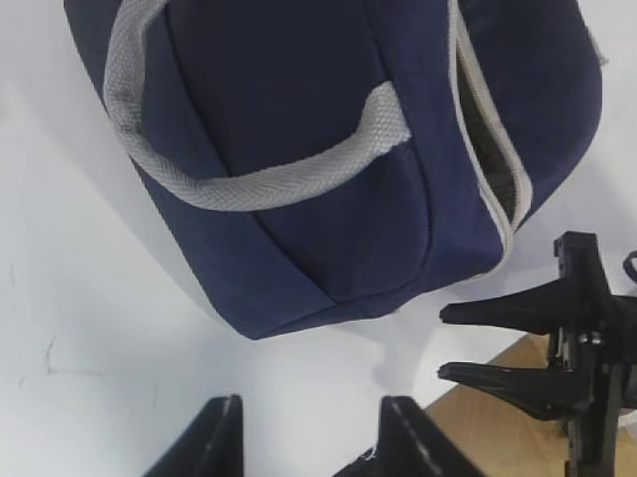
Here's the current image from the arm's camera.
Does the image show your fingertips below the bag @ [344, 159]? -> Yes
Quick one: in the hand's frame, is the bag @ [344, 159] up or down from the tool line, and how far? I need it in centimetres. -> Up: 3.5 centimetres
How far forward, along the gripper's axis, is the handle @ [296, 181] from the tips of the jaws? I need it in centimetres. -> Roughly 12.6 centimetres
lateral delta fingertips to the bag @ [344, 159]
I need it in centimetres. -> Right: 1.2 centimetres
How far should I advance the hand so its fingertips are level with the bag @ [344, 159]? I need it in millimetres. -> Roughly 115 millimetres
